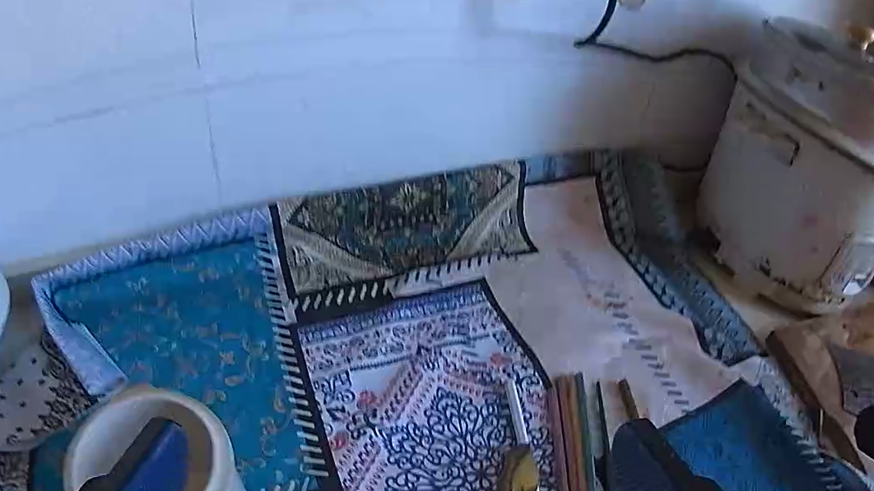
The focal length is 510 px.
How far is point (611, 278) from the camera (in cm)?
46.5
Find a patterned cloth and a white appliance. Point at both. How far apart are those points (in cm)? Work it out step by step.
Patterned cloth: at (388, 230), depth: about 47.7 cm
White appliance: at (812, 178), depth: about 34.1 cm
Gap in the image plane: about 39.0 cm
Depth gap = 47.7 - 34.1 = 13.6 cm
Straight-line distance = sqrt(gap in the image plane^2 + depth gap^2) = sqrt(39.0^2 + 13.6^2) = 41.3 cm
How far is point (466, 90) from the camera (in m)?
0.417
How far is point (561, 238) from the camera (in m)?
0.507
